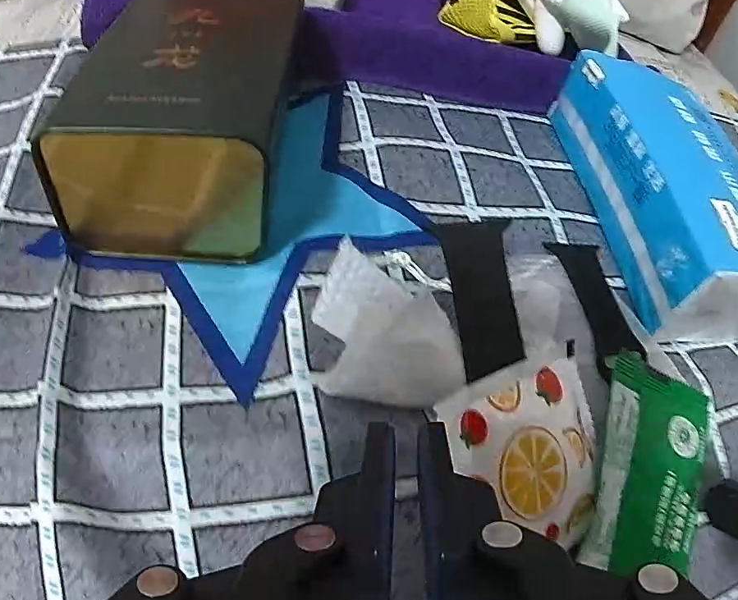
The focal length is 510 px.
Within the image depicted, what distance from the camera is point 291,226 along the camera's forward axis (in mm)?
196

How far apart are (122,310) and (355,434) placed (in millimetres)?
92

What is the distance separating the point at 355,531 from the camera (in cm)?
8.0

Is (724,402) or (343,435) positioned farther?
(724,402)

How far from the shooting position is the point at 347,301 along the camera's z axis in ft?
0.545

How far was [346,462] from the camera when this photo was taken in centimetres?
14.8

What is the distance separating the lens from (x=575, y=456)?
147mm

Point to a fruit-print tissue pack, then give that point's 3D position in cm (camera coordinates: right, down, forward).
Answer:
[525,454], at (4.6, 4.6, 13.9)

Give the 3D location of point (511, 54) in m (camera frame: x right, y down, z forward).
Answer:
(0.077, -0.136, 0.247)

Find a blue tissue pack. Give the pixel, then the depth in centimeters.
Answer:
(673, 183), 18.1 centimeters

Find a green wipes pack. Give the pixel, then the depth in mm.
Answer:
(648, 470), 153 mm

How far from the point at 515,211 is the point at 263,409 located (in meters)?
0.148

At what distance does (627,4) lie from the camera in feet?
1.319

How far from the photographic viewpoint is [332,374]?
0.157 metres

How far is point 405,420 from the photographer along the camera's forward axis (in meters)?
0.158

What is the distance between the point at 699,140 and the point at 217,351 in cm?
23.7

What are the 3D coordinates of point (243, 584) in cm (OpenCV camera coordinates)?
(-1.9, 4.1, 6.4)

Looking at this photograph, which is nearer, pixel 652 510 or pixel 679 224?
pixel 652 510

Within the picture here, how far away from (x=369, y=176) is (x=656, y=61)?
0.390 metres

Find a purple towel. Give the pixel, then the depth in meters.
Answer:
[410, 43], 0.242 meters

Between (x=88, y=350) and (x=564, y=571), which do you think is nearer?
(x=564, y=571)
